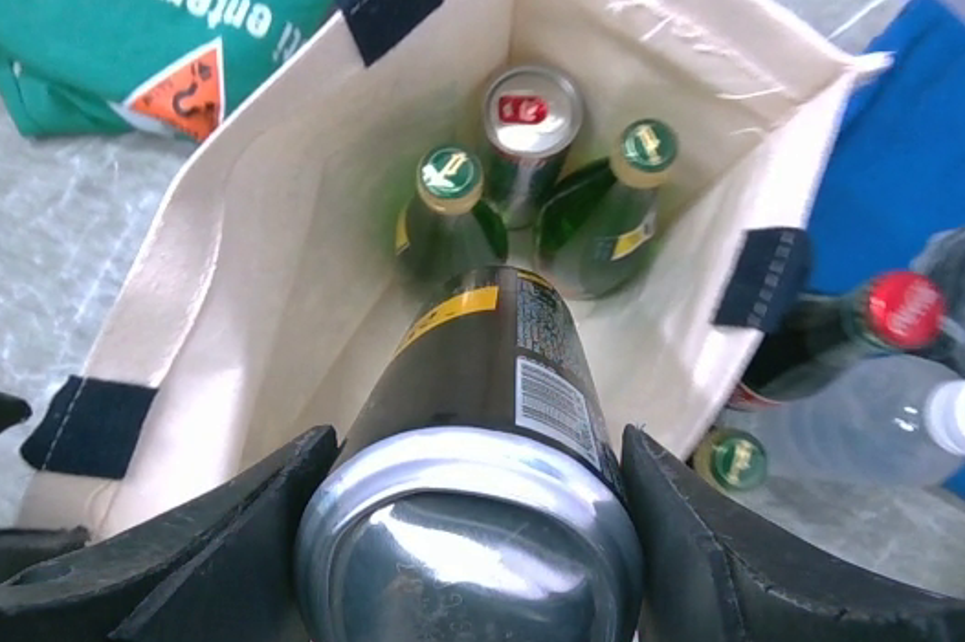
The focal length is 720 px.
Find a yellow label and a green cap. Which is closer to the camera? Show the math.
Yellow label: pixel (481, 299), depth: about 17.6 cm
Green cap: pixel (448, 167), depth: about 30.4 cm
Depths: 17.6 < 30.4
Answer: yellow label
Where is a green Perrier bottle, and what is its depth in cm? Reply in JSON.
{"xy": [448, 232], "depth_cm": 34.5}
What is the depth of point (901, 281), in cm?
25.2
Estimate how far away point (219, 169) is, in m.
0.237
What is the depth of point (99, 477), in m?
0.257
